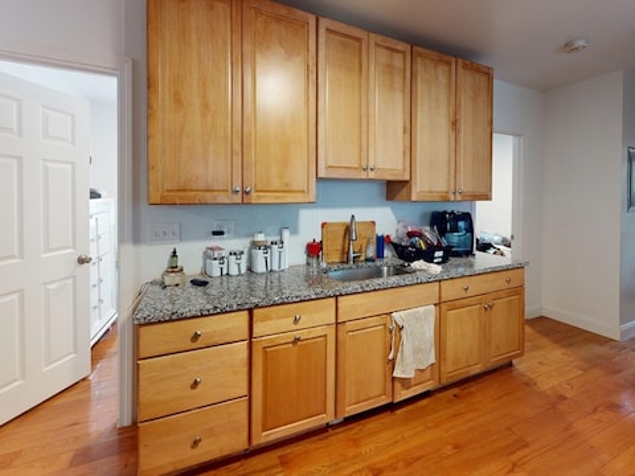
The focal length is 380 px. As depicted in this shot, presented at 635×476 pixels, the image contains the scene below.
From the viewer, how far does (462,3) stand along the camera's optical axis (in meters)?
2.25

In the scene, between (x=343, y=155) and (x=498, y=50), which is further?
(x=498, y=50)

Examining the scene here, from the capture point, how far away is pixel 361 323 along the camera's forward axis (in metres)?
2.11

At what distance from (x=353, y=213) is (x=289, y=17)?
1.33m

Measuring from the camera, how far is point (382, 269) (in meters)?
2.66

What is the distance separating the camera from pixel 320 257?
105 inches

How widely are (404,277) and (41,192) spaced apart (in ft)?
7.50

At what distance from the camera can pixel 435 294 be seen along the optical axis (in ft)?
7.77

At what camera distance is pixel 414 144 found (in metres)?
2.63

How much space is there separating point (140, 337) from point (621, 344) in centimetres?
392

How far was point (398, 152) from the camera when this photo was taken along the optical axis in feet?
8.46

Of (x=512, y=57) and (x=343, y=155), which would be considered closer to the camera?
(x=343, y=155)

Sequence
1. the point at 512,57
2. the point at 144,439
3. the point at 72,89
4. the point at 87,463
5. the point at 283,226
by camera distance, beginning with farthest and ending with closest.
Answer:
the point at 72,89, the point at 512,57, the point at 283,226, the point at 87,463, the point at 144,439

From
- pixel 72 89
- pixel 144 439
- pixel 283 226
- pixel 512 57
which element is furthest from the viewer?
pixel 72 89

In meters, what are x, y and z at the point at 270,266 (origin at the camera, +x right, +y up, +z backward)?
(-0.29, -0.18, -2.42)

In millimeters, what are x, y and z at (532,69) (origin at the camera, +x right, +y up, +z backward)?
(1936, 1515, -3290)

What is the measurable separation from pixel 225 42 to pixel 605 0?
224 centimetres

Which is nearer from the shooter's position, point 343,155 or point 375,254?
point 343,155

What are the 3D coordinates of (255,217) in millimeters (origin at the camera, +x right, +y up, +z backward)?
(-393, 132, -2496)

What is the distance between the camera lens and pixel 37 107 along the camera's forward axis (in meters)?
2.42

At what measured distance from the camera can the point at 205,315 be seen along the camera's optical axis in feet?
5.69

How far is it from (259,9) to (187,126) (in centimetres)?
77

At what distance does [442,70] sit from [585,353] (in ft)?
8.67
